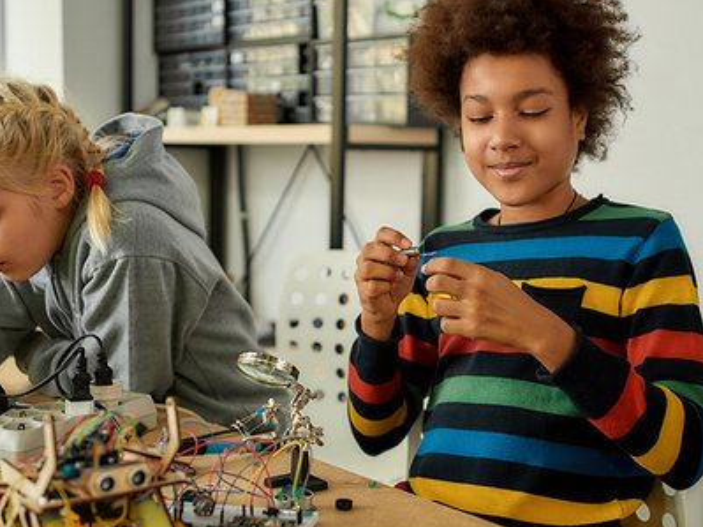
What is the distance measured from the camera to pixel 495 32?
1224mm

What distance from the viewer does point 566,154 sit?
120cm

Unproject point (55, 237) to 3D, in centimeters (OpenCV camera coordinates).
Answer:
(-41, -4, 148)

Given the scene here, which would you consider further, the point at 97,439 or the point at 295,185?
the point at 295,185

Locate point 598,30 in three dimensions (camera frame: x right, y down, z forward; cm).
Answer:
(29, -28, 125)

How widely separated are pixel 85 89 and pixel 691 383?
252cm

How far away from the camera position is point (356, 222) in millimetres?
2851

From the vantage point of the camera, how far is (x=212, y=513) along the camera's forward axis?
2.84 ft

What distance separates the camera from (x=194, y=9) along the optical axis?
3.15 meters

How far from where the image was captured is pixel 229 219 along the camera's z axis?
11.1 feet

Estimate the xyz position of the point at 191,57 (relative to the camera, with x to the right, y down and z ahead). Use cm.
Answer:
(-48, -62, 319)

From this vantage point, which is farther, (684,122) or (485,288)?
(684,122)

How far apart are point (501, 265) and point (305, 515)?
480 mm

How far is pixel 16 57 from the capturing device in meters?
3.30

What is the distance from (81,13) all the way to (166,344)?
2031mm

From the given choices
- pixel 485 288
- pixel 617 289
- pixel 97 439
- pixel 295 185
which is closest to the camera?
pixel 97 439

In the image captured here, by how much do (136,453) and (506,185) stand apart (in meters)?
0.60

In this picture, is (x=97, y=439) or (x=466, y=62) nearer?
(x=97, y=439)

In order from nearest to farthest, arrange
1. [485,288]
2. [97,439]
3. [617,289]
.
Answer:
[97,439] < [485,288] < [617,289]

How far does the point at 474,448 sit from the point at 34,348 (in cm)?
76

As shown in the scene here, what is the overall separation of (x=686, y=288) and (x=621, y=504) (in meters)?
0.24

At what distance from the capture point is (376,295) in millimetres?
1176

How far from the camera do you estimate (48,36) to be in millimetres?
3181
